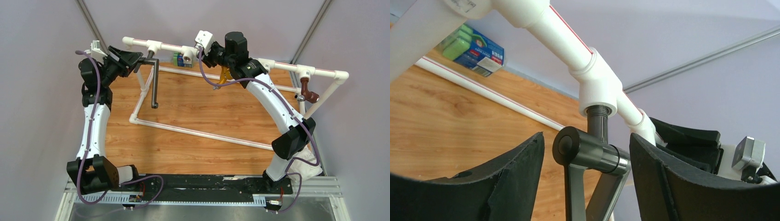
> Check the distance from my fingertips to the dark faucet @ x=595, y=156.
About 2 centimeters
